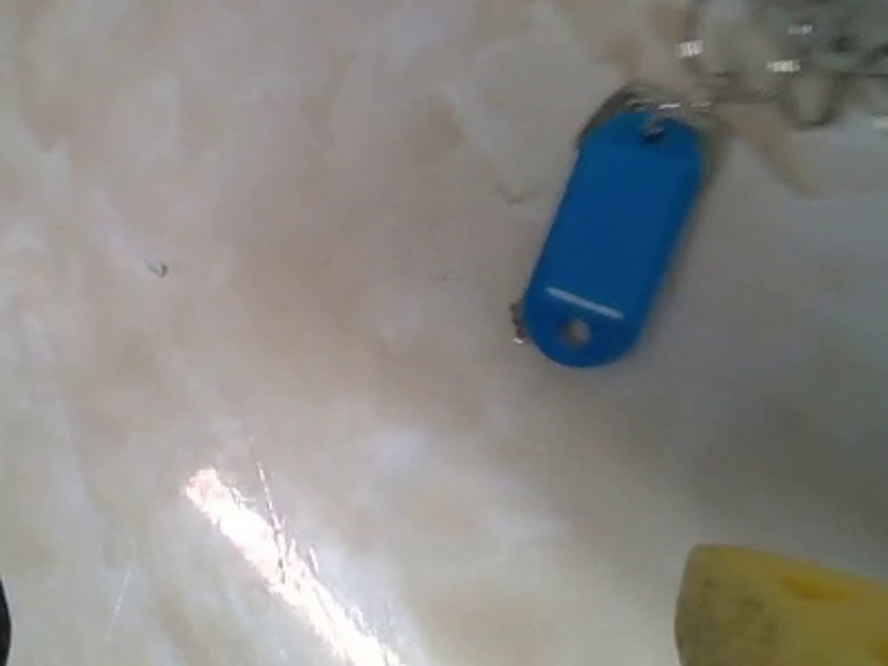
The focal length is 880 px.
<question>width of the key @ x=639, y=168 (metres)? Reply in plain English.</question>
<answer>The real width of the key @ x=639, y=168 is roughly 0.022 m.</answer>
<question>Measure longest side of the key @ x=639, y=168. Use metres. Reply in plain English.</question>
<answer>The overall length of the key @ x=639, y=168 works out to 0.049 m.</answer>
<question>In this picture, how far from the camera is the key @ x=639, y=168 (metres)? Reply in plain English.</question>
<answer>The scene depth at the key @ x=639, y=168 is 0.155 m.</answer>
